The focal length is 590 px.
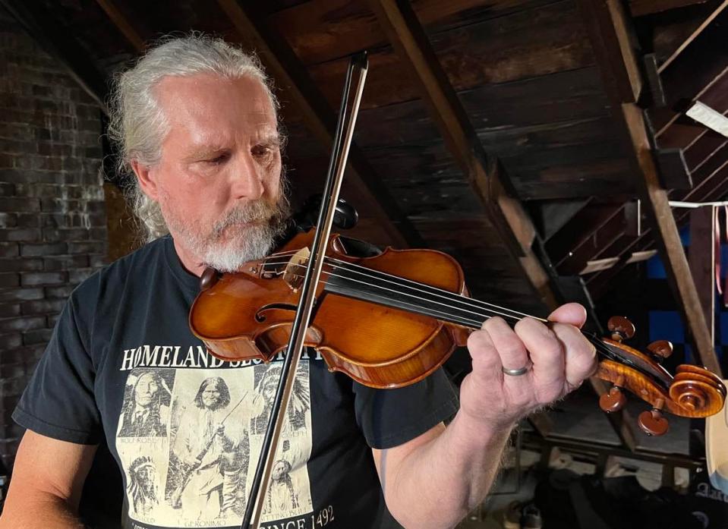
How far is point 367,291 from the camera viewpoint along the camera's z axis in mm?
1042

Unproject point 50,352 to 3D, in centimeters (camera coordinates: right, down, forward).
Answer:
(-66, 19, 125)

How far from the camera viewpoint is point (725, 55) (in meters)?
1.90

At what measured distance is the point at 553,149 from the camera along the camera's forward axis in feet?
7.13

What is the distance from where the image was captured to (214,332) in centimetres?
109

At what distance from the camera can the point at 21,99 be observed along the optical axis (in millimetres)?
2906

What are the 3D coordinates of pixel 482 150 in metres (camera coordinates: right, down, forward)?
(0.45, -0.43, 2.26)

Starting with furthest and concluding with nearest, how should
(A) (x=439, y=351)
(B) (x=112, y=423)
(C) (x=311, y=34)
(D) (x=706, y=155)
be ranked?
(D) (x=706, y=155) → (C) (x=311, y=34) → (B) (x=112, y=423) → (A) (x=439, y=351)

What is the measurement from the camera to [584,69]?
1.87 meters

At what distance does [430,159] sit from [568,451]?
8.31 ft

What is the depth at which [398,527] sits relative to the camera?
1178 millimetres

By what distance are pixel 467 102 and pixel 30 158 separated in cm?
217

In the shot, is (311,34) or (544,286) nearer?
(311,34)

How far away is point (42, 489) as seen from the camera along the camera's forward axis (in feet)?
3.80

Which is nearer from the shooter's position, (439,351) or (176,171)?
(439,351)

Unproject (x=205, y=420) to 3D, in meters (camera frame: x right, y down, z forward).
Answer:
(-0.29, 0.29, 1.09)

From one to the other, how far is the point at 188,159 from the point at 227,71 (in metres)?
0.19

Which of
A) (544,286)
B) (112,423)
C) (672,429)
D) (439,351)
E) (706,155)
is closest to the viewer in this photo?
(439,351)

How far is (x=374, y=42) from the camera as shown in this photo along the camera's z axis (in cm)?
208

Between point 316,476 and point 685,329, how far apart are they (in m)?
2.36

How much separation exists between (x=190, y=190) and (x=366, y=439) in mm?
601

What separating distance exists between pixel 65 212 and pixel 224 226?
7.48ft
